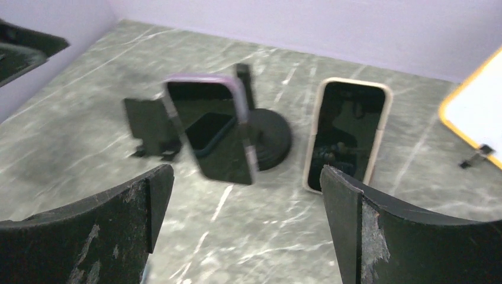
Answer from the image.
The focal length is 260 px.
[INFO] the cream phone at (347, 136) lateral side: right
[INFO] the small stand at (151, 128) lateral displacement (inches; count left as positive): 6
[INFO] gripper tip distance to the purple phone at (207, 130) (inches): 5
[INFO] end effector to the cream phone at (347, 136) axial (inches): 5
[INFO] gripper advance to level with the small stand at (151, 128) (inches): 7
